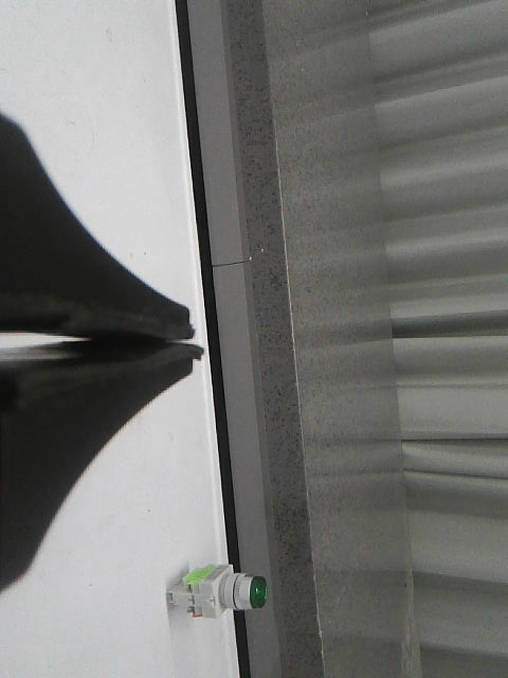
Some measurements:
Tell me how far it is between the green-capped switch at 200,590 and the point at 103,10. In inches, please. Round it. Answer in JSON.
{"estimate_in": 19}

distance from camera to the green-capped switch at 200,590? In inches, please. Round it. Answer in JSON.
{"estimate_in": 17}

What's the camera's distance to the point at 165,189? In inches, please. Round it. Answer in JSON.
{"estimate_in": 19}

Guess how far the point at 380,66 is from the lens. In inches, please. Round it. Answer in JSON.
{"estimate_in": 42}

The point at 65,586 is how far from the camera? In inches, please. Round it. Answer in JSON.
{"estimate_in": 14}

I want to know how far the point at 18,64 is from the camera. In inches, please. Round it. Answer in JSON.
{"estimate_in": 13}

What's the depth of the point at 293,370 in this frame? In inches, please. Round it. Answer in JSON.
{"estimate_in": 20}

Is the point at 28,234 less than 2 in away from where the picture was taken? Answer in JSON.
{"estimate": false}

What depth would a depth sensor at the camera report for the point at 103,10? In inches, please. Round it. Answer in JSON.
{"estimate_in": 17}

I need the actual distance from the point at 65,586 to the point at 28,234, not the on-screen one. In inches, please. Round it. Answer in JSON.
{"estimate_in": 14}

